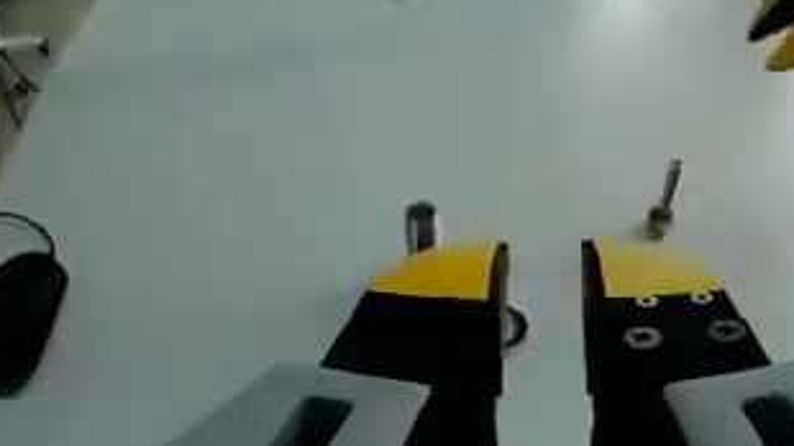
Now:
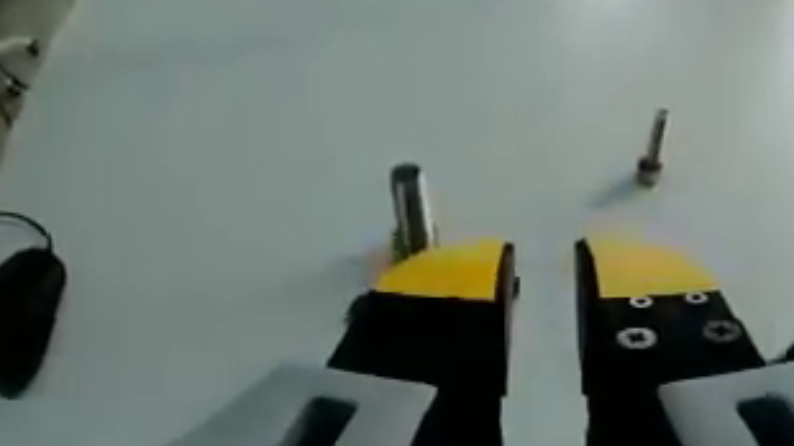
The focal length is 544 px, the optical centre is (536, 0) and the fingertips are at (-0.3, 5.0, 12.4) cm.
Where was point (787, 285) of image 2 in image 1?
[793, 335]
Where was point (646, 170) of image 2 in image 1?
[657, 219]
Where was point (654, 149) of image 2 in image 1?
[666, 199]
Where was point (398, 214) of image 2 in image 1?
[410, 247]
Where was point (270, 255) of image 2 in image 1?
[278, 276]
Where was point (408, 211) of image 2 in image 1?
[420, 245]
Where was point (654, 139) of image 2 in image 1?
[667, 189]
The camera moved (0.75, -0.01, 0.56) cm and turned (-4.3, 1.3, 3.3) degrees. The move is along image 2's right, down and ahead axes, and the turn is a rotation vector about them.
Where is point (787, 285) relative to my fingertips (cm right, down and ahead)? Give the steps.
Match in image 1: (793, 335)
Lens distortion: too large to triangulate
Depth: about 27.7 cm
Right of the camera: about 15.5 cm
Down from the camera: about 17.6 cm
Offset = (right, down, depth) - fingertips = (15.5, 17.6, 27.7) - (-0.3, 5.0, 12.4) = (15.8, 12.6, 15.3) cm
Between the fingers? no
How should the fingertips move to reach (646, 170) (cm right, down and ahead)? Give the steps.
Match in image 1: (657, 219)
Lens distortion: too large to triangulate
Depth: about 36.1 cm
Right of the camera: about 7.7 cm
Down from the camera: about 11.8 cm
Offset = (right, down, depth) - fingertips = (7.7, 11.8, 36.1) - (-0.3, 5.0, 12.4) = (8.0, 6.8, 23.7) cm
Between the fingers? no
